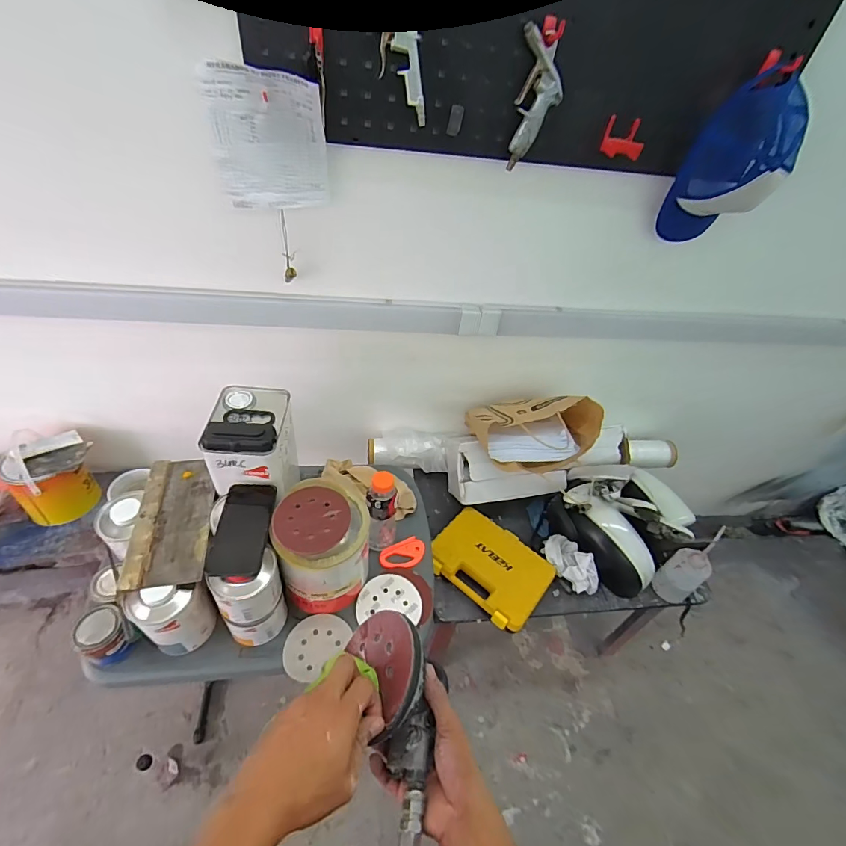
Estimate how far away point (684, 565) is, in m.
0.959
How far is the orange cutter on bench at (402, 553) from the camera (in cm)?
89.9
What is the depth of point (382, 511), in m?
0.821
